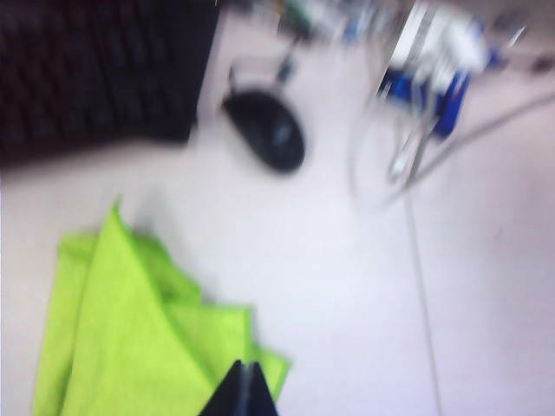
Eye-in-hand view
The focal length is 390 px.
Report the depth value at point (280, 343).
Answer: ~0.343 m
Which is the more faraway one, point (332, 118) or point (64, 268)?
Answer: point (332, 118)
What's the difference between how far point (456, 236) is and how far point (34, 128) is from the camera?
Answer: ~0.075 m
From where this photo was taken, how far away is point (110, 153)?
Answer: ~0.384 m
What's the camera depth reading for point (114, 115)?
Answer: ~0.354 m
